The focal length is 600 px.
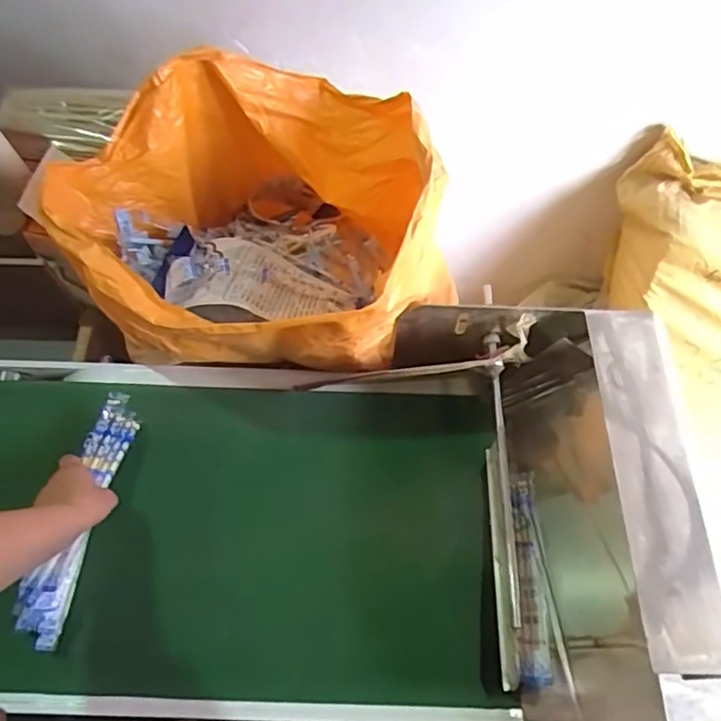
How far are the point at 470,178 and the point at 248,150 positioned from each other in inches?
36.16

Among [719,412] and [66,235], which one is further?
[719,412]

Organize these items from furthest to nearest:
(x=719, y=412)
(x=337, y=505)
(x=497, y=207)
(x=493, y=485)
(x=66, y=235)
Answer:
(x=497, y=207) → (x=719, y=412) → (x=337, y=505) → (x=493, y=485) → (x=66, y=235)

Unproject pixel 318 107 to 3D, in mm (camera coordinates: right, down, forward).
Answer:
(-57, -346, 821)

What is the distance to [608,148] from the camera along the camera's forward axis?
1.55 meters

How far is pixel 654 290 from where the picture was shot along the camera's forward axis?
1.12 m

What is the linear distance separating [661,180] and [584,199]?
0.15m

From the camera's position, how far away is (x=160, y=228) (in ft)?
2.66

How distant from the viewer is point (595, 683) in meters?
0.67

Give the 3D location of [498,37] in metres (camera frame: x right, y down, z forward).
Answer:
(0.261, -0.609, 1.133)

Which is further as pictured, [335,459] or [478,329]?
[335,459]

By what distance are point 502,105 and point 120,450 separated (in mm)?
1109

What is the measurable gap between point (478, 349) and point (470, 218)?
1.10m

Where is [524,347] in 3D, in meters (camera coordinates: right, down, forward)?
(0.193, -0.015, 0.707)

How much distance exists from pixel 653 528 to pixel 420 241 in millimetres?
378

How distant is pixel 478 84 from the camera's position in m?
1.27

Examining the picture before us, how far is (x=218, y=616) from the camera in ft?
2.35

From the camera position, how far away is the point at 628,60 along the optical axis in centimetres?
128.0

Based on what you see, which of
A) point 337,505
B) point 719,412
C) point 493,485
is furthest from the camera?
point 719,412

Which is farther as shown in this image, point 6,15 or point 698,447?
point 698,447

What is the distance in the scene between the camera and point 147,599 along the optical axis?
70.8 centimetres

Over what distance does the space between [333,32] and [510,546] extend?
0.82 m

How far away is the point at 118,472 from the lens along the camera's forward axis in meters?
0.74
